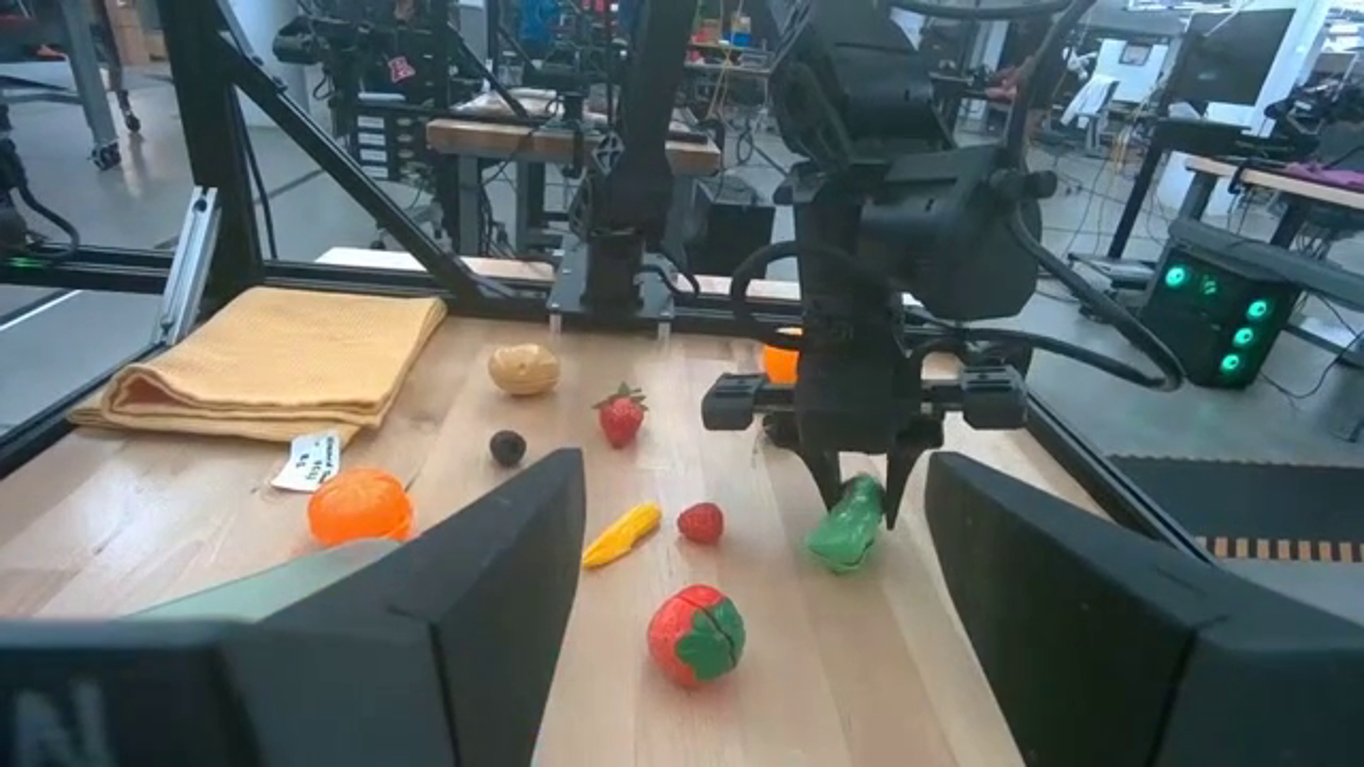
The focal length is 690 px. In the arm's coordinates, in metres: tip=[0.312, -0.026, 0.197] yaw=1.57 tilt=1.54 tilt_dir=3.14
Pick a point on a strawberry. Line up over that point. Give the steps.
Strawberry: pixel (623, 408)
Where the gripper would land: below the picture
Offset right in the picture ≈ -0.035 m
Offset up in the picture ≈ 0.362 m
Picture right, in the arm's axes = (cos(yaw), sin(yaw)) = (cos(1.57), sin(1.57)) = (0.001, 1.000)
Picture up, in the arm's axes = (-sin(yaw), cos(yaw)) = (-1.000, 0.001)
Move = offset right · picture right + offset up · picture up = -0.035 · (0.001, 1.000) + 0.362 · (-1.000, 0.001) = (-0.362, -0.035) m
Target = tip + move = (0.312, -0.026) + (-0.362, -0.035) = (-0.050, -0.061) m
Distance to move = √((-0.362)² + (-0.035)²) = 0.364 m
Already lined up (within 0.02 m)? 0.364 ≥ 0.02, so no
